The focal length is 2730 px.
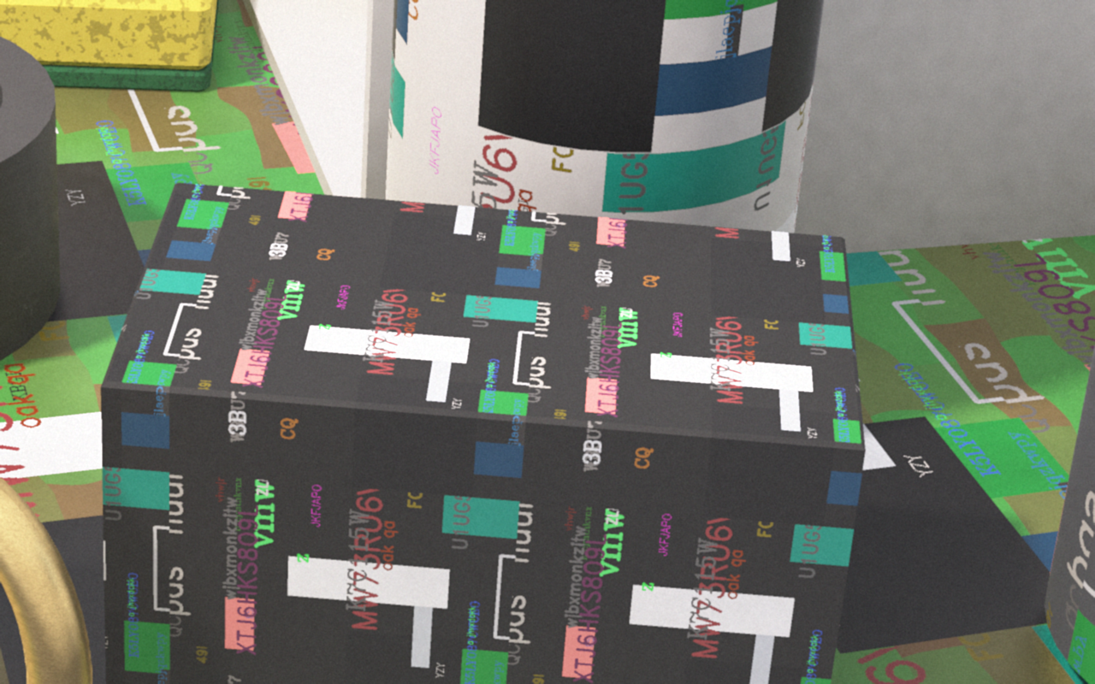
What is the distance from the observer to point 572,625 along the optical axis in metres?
0.470

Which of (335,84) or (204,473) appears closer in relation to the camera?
(204,473)

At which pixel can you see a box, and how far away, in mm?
(476, 448), 453 mm

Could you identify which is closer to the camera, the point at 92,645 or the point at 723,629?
the point at 723,629

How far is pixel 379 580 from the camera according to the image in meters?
0.467

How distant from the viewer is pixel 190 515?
463 mm

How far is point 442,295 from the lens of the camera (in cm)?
48.3

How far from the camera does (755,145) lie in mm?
546

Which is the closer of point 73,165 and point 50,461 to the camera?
point 50,461

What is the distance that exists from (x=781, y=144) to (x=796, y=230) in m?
0.113

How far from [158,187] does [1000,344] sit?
0.210 m

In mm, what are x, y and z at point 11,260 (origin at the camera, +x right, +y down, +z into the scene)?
(-116, -18, 594)

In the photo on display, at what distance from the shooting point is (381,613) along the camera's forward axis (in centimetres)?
47.1

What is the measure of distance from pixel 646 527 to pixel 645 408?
21 millimetres

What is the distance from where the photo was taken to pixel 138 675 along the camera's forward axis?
48.0 cm

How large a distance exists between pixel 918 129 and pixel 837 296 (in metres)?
0.176

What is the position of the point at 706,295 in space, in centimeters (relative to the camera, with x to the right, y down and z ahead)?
(2.8, -0.8, 48.9)

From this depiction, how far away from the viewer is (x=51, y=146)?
60.4 centimetres
